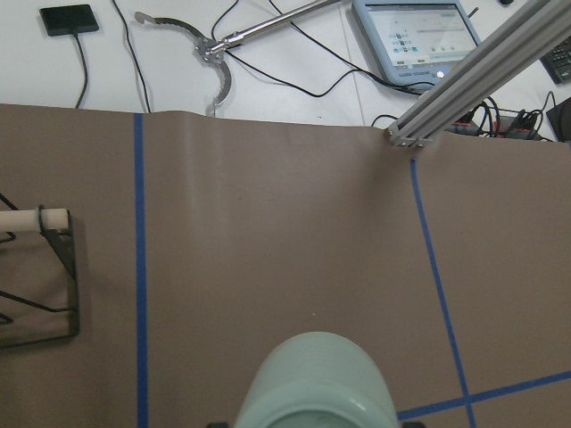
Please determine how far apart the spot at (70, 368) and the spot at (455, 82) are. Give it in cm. 56.3 cm or so.
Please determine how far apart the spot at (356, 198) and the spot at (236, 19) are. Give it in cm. 42.3 cm or so.
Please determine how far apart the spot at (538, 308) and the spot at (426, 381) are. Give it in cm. 25.8 cm or so.
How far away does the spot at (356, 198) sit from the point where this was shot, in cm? Roughly 59.8 cm.
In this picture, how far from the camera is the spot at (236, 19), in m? It's about 0.764 m away.
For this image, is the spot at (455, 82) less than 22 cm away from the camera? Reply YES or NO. NO
